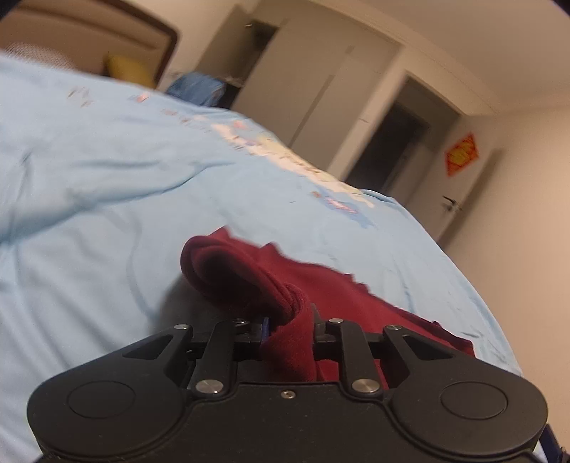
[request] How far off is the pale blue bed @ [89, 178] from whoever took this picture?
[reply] 0.21 metres.
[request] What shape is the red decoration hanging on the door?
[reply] It looks like a diamond, a square turned on its corner.
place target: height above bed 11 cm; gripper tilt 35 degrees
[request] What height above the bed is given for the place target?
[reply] 11 cm
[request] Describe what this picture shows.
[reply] A black gripper is in front of a bumpy dark red cloth on a light blue bed, in a room with pale walls, tall cabinets and a door in the background.
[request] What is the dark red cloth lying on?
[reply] The dark red cloth is lying on the bed.
